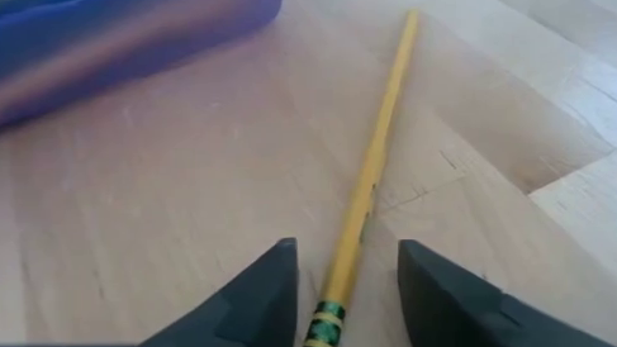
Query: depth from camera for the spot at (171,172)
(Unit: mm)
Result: Estimated at 122 millimeters.
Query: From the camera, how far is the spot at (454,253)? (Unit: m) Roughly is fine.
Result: Roughly 0.11 meters.
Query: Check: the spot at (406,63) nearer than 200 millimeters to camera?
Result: yes
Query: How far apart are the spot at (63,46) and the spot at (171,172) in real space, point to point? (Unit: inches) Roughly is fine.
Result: approx 2 inches
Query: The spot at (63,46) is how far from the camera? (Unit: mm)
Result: The depth is 133 millimeters.
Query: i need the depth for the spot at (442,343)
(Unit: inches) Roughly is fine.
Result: Maybe 3 inches.
